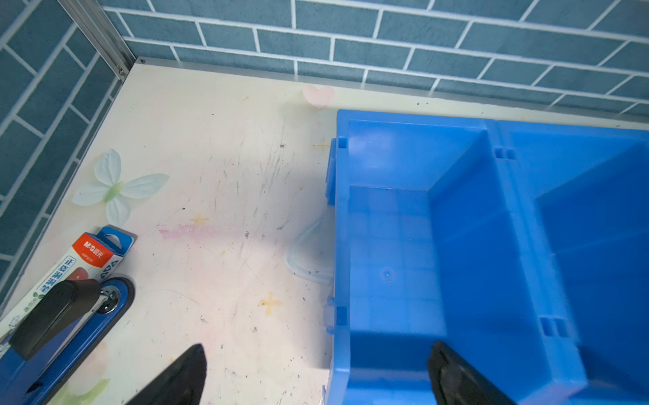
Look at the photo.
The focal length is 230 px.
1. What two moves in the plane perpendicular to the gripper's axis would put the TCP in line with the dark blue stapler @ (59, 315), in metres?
Go 0.226 meters left and 0.073 meters down.
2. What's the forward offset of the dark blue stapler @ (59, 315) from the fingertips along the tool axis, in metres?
0.078 meters ahead.
